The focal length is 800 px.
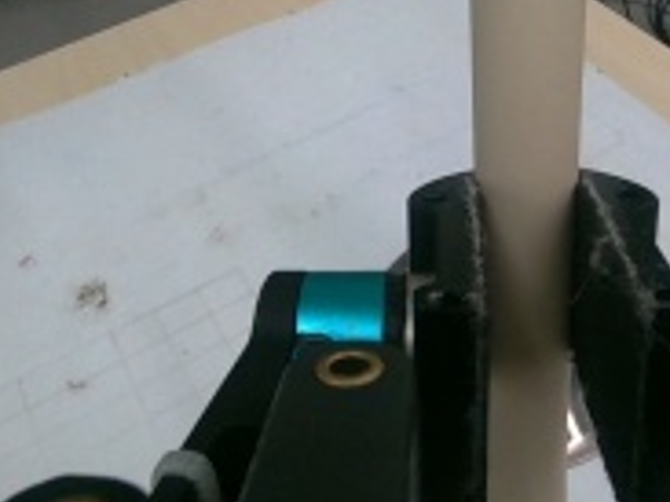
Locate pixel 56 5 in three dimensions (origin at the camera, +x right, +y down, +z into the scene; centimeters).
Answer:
(-65.0, -58.4, 196.2)

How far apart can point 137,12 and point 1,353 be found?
5.266 feet

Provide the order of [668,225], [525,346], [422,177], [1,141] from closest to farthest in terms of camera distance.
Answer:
[525,346], [668,225], [422,177], [1,141]

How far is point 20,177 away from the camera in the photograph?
52.6 cm

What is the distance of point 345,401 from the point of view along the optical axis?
0.064 metres

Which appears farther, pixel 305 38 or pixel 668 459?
pixel 305 38

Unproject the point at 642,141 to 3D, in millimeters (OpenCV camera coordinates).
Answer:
(185, -66, 456)

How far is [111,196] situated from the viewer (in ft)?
1.640

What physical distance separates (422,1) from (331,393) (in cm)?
56.1

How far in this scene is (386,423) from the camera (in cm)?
6.1

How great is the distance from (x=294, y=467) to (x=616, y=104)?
47.2cm

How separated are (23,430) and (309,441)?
0.377 meters

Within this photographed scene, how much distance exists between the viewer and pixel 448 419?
0.078 metres

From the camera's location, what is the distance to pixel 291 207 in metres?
0.469

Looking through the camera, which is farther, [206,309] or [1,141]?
[1,141]

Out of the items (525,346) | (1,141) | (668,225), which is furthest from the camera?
(1,141)

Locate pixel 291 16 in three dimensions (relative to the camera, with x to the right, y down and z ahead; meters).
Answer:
(-0.031, -0.175, 0.597)

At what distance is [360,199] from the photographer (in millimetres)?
464

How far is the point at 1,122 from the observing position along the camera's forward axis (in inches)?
23.13

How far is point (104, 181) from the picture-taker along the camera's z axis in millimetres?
509

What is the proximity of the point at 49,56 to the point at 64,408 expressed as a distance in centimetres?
33.6

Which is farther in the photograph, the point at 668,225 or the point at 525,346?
the point at 668,225

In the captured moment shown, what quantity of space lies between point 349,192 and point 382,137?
5.0cm
